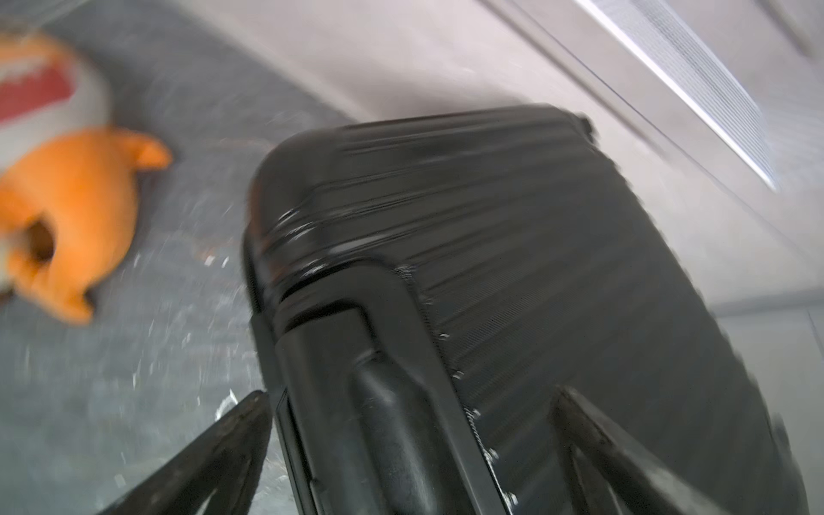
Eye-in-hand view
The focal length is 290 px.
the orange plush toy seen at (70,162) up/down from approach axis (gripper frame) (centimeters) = up: 4.2
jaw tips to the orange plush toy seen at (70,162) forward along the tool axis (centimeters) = 17.5
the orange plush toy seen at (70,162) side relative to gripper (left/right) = left
